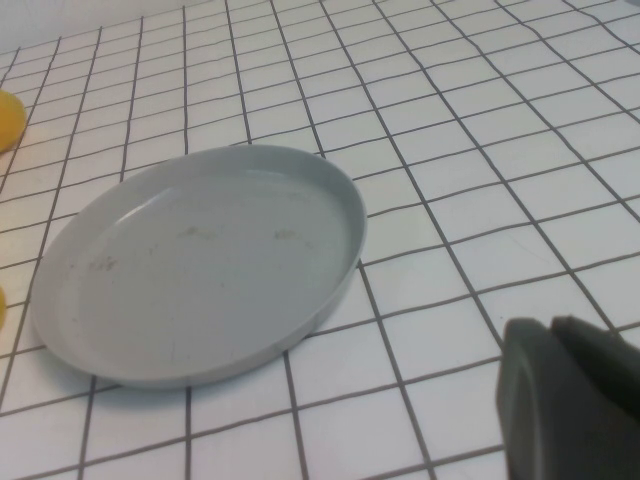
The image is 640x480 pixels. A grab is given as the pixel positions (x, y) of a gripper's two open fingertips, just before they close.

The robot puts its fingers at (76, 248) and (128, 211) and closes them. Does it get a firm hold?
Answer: No

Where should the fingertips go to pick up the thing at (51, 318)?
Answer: [[95, 410], [130, 352]]

